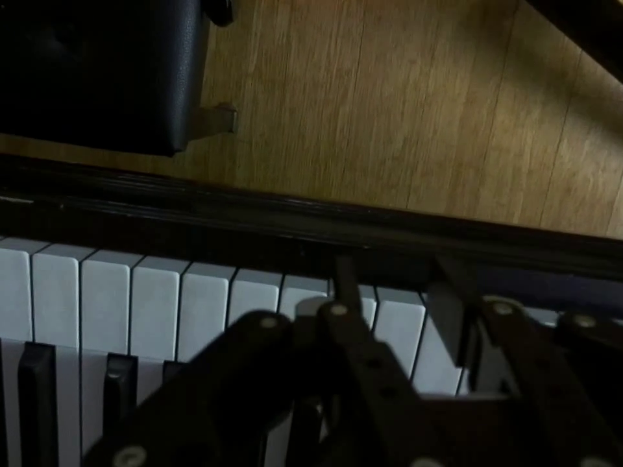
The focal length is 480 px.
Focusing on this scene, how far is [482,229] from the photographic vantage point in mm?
280

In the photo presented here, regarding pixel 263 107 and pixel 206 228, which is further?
pixel 263 107

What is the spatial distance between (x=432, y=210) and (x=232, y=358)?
2.912 feet

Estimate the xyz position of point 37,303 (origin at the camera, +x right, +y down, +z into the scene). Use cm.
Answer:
(-13.1, 3.4, 22.6)

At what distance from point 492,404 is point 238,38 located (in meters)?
0.900

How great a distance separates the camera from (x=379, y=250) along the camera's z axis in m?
0.237

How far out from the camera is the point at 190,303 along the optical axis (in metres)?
0.225

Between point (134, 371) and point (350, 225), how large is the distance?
0.134 m

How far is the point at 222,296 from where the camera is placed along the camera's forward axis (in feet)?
0.735

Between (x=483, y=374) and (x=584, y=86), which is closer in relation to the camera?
(x=483, y=374)

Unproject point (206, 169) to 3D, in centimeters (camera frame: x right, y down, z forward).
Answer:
(-20.7, -12.6, 93.6)

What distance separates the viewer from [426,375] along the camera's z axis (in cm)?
23.5

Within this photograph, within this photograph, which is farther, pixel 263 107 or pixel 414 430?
pixel 263 107

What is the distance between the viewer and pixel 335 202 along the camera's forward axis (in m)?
0.288

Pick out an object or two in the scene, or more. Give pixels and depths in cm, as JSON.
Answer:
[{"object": "dark rail", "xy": [249, 243], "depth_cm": 23.7}]

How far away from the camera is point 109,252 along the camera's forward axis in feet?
0.767

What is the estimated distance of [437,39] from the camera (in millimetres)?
878

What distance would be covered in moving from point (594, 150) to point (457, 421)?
99.5 cm
